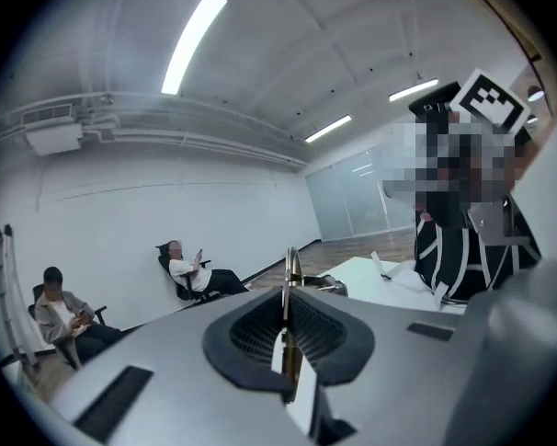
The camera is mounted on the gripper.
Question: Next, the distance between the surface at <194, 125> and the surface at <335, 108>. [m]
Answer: 3.70 metres

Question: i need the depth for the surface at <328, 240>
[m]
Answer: 4.62 metres

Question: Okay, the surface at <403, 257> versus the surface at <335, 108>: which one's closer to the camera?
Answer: the surface at <403, 257>

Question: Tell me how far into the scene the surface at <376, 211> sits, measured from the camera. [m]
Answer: 3.39 metres

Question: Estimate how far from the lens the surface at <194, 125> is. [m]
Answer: 2.24 metres

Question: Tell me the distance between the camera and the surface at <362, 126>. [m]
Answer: 3.21 metres

